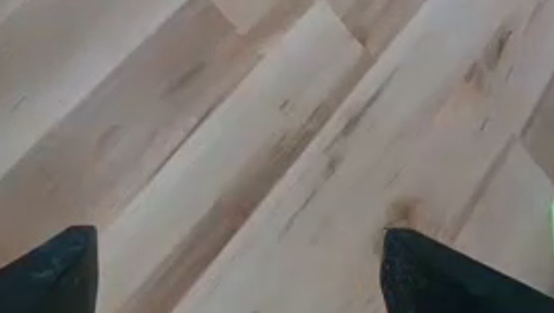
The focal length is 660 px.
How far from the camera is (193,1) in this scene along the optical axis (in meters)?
0.29

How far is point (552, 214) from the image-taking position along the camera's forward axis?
39.1 centimetres

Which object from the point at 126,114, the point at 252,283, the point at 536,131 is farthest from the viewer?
the point at 536,131

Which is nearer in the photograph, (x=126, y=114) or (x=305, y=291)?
(x=126, y=114)

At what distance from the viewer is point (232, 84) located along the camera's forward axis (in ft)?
0.97

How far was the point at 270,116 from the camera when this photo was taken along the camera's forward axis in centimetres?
30.4

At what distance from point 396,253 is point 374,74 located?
0.24 metres

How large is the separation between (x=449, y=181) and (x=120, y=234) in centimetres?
17.9

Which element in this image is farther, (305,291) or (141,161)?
(305,291)

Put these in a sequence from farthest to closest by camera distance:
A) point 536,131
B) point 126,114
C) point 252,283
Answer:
point 536,131 > point 252,283 > point 126,114

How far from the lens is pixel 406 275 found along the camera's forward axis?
3.93 inches

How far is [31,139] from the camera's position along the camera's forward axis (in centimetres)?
24.6

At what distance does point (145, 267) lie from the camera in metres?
0.26

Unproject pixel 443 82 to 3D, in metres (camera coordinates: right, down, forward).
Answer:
(0.087, -0.039, 0.362)

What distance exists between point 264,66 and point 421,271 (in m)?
0.22

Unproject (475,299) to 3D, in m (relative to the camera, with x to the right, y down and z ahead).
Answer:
(0.023, 0.017, 0.082)

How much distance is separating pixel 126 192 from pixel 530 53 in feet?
0.85

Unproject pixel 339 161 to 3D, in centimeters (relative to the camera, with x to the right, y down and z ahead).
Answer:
(2.9, 0.2, 32.1)

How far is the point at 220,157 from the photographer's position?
0.945 ft

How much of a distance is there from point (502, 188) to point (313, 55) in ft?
0.44

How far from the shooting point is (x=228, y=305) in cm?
28.0

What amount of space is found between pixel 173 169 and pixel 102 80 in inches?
1.87
